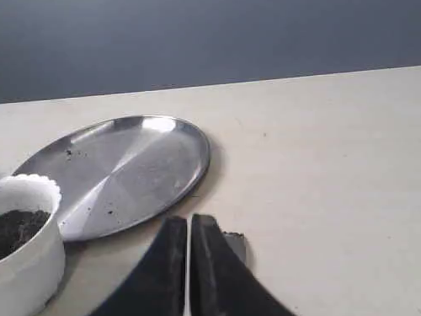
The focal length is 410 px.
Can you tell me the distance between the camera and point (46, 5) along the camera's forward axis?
3.141ft

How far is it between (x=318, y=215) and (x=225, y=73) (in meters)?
0.635

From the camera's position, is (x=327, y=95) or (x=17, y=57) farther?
(x=17, y=57)

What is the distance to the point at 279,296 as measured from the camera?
332mm

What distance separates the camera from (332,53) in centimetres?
89.9

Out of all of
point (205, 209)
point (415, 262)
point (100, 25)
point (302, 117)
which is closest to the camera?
point (415, 262)

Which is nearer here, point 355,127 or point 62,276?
point 62,276

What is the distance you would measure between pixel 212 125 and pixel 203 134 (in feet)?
0.159

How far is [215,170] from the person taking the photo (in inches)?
19.21

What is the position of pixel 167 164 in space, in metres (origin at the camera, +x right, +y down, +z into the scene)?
(-0.053, 0.007, 0.510)

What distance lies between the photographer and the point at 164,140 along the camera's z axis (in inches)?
22.00

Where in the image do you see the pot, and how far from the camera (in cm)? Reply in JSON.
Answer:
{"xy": [8, 287], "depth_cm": 31.8}

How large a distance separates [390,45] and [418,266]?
65.4 cm

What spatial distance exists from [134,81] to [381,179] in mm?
743

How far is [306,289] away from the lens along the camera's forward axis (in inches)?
13.12

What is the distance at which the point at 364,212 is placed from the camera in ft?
1.278

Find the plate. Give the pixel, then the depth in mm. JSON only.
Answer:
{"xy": [125, 168], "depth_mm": 518}

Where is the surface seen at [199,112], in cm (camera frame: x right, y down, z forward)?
(-1.6, -6.8, 62.0)

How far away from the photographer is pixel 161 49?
0.970 metres
